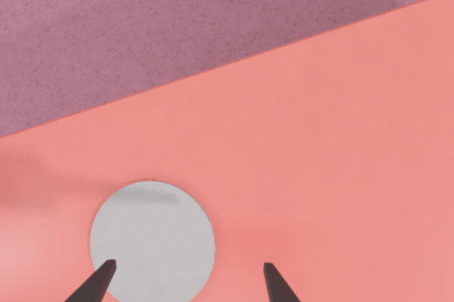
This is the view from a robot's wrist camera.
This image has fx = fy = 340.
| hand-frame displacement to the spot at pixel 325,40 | 8.2 cm to the right, 10.2 cm up and 9.8 cm forward |
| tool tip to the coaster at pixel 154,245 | 7.8 cm |
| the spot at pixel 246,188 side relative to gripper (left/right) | Right |
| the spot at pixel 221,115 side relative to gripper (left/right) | Right |
